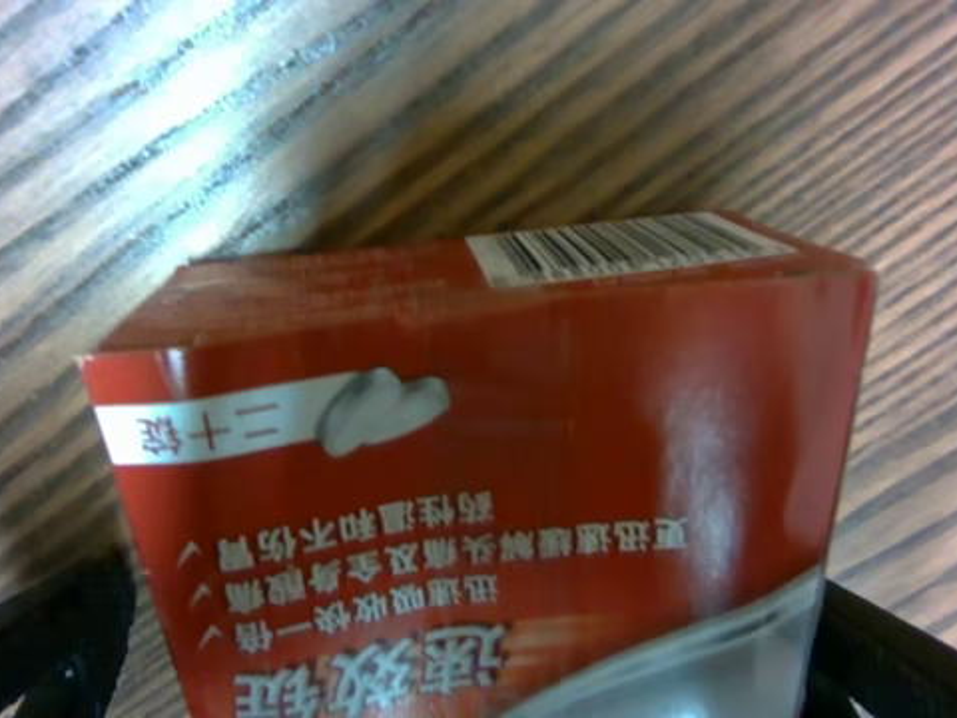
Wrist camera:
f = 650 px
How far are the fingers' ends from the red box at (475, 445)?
4.3 centimeters
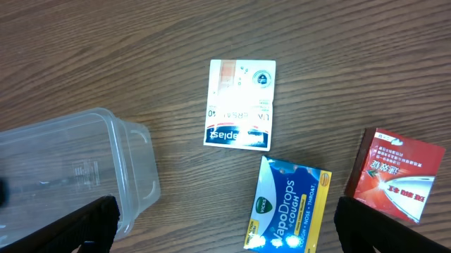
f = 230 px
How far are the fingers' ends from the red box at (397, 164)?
24.5 centimeters
